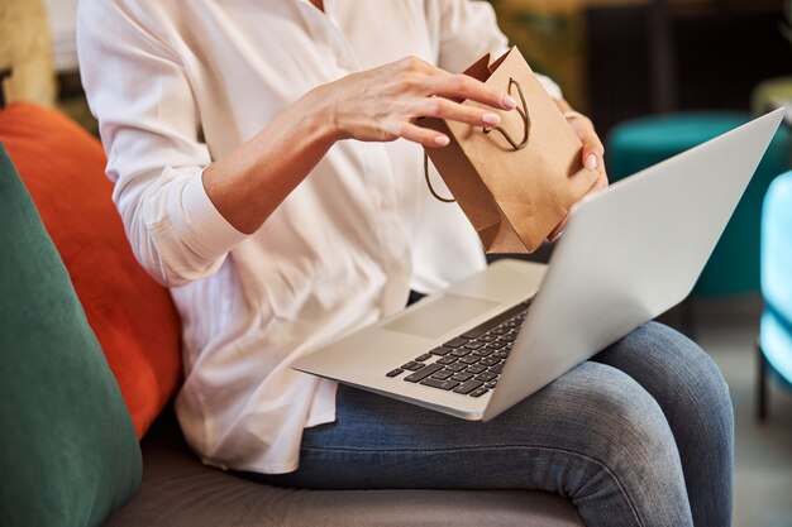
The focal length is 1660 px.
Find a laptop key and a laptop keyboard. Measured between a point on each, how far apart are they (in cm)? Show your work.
Laptop key: pixel (494, 321), depth ≈ 176.0 cm
Laptop keyboard: pixel (468, 357), depth ≈ 165.7 cm
Offset in the image plane ≈ 4.5 cm
Depth offset = 176.0 − 165.7 = 10.3 cm
Straight-line distance = √(offset in the image plane² + depth offset²) = √(4.5² + 10.3²) = 11.2 cm
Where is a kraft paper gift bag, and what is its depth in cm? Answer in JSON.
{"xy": [513, 162], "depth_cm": 156.9}
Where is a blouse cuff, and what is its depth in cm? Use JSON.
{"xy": [208, 221], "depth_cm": 160.7}
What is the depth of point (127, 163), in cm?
167.0
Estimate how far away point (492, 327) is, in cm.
174.2
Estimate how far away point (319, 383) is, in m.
1.695
